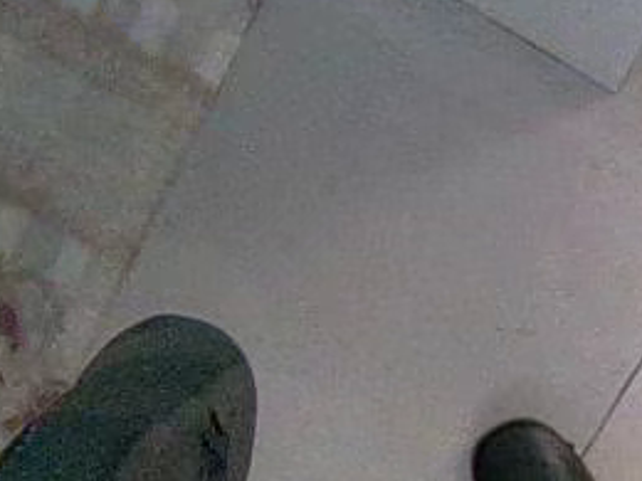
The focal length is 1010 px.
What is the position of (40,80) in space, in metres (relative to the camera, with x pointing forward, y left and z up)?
(0.706, 0.177, 0.102)

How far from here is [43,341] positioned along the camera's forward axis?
70.0 cm

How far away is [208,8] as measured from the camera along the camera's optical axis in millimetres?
684

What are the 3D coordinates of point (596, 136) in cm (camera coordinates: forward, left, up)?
(63.6, -17.5, 6.7)

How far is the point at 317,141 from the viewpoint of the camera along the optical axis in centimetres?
66.8

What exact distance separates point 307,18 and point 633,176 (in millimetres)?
232

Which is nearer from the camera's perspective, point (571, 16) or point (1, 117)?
point (571, 16)

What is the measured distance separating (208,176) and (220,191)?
0.012 meters

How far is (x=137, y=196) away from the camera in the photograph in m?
0.690

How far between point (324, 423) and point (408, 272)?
11.3 cm

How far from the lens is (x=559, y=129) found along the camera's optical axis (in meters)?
0.640

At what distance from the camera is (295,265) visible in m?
0.669

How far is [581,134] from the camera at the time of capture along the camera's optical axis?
2.091 feet

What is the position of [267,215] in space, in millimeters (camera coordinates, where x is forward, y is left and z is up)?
(673, 32, 15)

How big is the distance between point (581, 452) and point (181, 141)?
1.076 feet

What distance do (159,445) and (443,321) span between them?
1.900 ft

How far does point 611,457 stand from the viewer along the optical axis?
2.051 feet

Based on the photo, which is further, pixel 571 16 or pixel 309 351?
pixel 309 351

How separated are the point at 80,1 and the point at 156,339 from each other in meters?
0.640

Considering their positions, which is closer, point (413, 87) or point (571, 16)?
point (571, 16)

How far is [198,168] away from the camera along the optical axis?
0.683m
